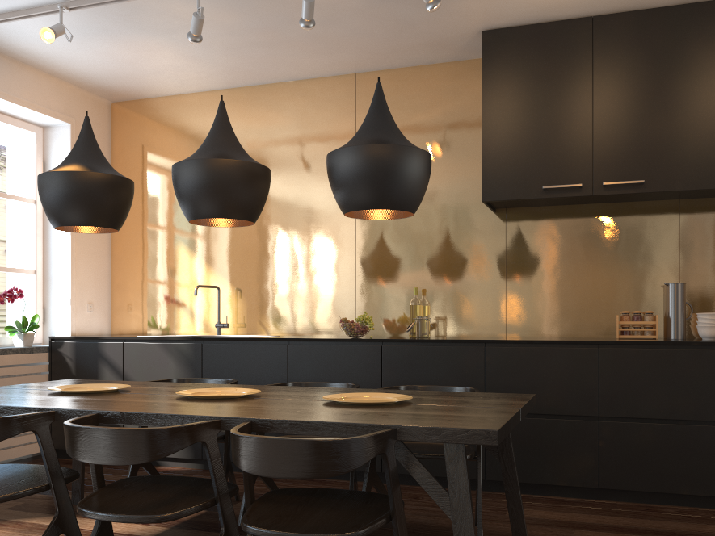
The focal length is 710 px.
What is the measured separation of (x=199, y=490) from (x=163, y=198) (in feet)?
12.2

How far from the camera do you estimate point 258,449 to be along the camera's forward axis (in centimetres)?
198

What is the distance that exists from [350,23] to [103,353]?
2.76 meters

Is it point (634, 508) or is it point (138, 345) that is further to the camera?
point (138, 345)

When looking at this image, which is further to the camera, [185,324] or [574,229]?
[185,324]

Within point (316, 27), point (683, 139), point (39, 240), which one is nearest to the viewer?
point (683, 139)

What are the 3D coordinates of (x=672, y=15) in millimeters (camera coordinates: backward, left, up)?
(-4130, -1779, 1420)

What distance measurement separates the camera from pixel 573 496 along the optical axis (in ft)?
12.9

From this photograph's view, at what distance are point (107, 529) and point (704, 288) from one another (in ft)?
12.0

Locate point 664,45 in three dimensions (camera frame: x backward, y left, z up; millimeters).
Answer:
(-4132, -1739, 1256)

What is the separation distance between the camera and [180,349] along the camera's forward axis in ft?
15.8

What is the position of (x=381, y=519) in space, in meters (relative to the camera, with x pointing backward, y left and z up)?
(-2.09, -0.07, -0.75)

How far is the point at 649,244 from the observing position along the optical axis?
4517 millimetres

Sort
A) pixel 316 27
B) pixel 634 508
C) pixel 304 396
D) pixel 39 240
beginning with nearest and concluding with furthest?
pixel 304 396, pixel 634 508, pixel 316 27, pixel 39 240

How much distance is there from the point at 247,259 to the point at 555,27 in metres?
2.68

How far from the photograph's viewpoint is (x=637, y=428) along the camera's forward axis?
12.5ft

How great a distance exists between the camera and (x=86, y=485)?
14.0ft

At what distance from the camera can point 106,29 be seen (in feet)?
14.8

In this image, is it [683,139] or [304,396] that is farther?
[683,139]

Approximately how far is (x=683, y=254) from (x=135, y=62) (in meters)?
3.86

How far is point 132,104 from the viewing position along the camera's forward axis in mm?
5919

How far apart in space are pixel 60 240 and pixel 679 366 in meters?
4.39

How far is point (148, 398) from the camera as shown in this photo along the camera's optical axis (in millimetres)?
2907
